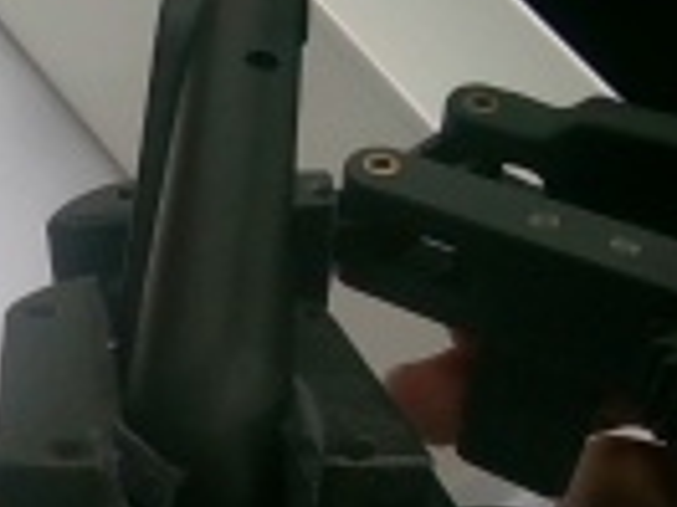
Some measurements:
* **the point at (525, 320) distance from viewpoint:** 6.5 in.
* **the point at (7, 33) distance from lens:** 14.8 in.
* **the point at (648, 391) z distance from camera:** 6.4 in.
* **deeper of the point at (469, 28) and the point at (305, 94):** The point at (469, 28).
